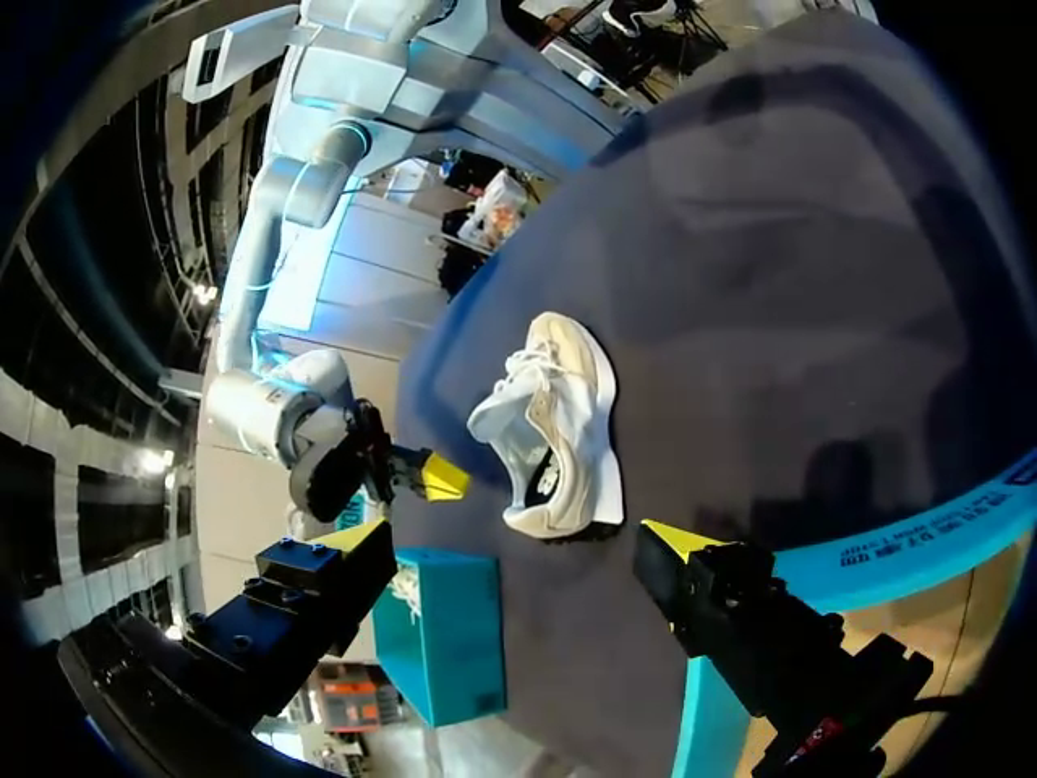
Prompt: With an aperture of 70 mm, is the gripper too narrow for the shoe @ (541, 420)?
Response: Yes.

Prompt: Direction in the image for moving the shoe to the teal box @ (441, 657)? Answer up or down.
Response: Down.

